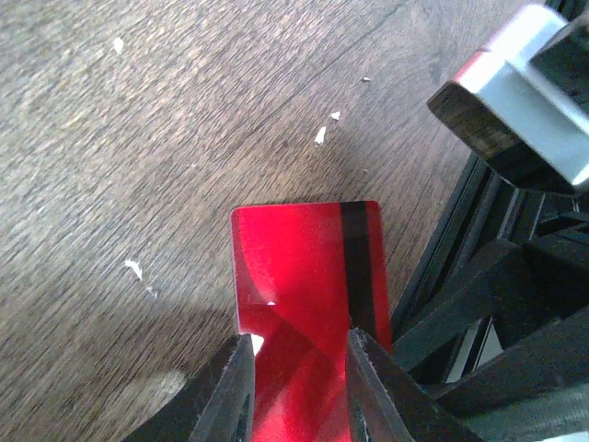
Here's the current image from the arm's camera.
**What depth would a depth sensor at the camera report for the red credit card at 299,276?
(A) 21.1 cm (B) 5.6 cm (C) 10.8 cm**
(C) 10.8 cm

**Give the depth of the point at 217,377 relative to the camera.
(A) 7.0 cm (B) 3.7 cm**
(A) 7.0 cm

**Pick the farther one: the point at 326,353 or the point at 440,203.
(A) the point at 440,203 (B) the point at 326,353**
(A) the point at 440,203

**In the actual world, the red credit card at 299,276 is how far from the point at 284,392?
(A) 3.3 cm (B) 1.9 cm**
(A) 3.3 cm

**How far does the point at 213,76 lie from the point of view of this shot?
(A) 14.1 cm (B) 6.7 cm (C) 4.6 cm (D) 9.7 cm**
(D) 9.7 cm

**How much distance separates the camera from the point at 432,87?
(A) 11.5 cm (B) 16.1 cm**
(B) 16.1 cm

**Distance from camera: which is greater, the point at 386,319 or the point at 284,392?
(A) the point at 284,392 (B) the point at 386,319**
(B) the point at 386,319

